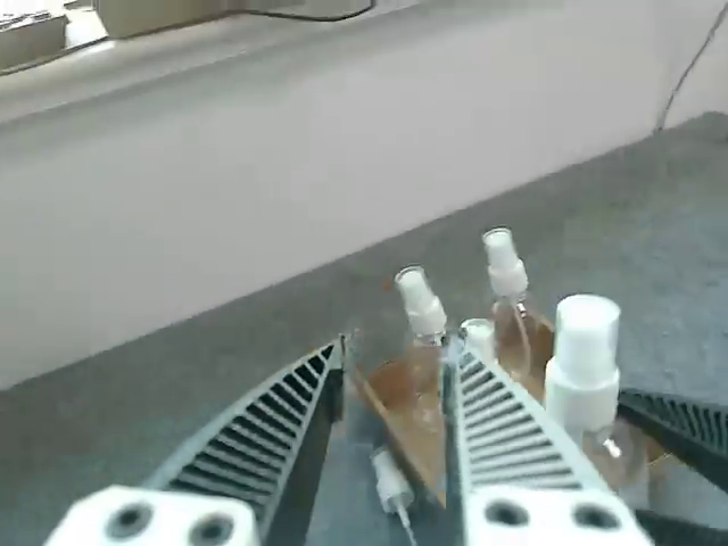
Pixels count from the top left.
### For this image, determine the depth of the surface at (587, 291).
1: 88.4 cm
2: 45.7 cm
2

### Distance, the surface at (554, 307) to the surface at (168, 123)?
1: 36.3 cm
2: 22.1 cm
1

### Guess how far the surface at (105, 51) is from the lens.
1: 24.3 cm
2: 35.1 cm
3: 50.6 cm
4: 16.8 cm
2

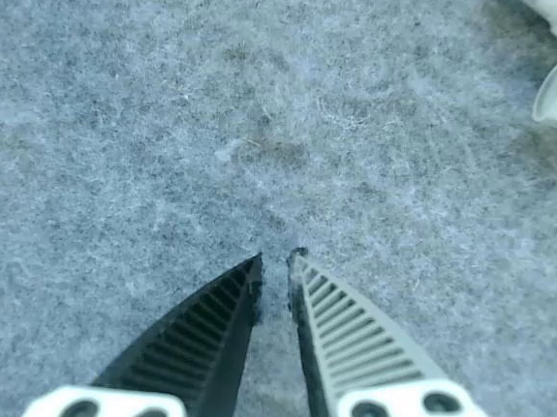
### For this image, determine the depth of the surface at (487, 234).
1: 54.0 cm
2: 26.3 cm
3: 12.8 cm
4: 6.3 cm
3

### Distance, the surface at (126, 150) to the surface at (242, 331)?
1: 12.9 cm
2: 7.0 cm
2

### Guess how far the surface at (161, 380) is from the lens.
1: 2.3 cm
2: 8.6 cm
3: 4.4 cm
2

